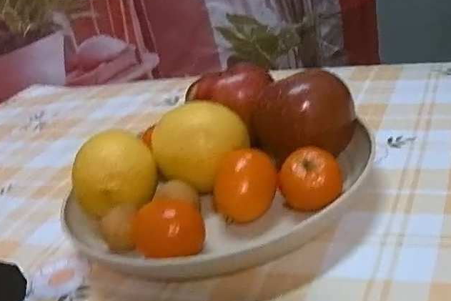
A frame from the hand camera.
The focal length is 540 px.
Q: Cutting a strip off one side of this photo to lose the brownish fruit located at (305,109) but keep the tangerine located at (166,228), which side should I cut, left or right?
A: Right
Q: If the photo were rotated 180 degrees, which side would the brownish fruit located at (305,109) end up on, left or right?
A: Left
